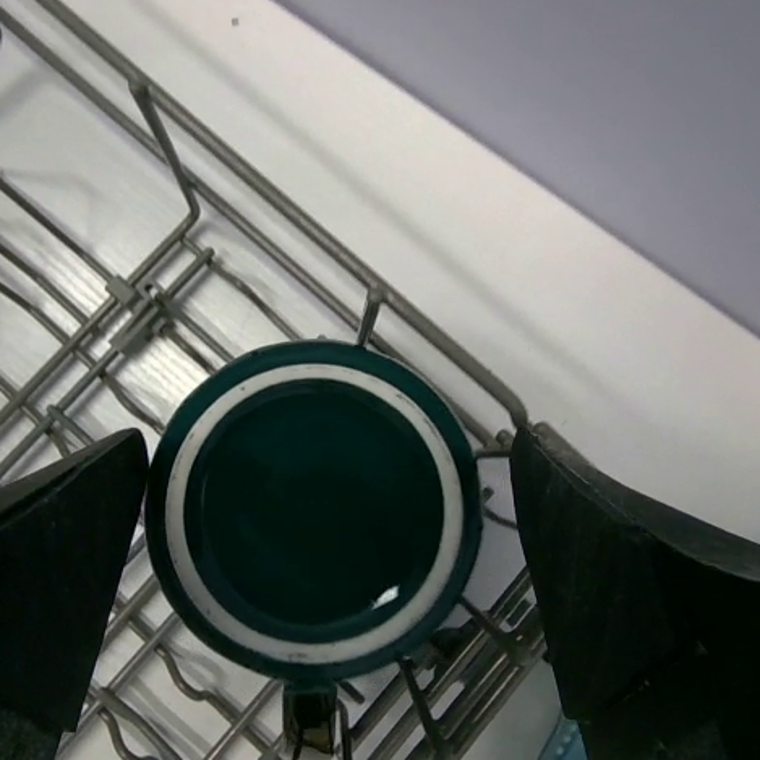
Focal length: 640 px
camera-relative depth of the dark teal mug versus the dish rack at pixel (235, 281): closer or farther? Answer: Closer
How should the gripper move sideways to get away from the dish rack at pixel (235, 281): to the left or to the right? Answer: Right
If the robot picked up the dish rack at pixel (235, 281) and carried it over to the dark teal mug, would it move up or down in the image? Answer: Down
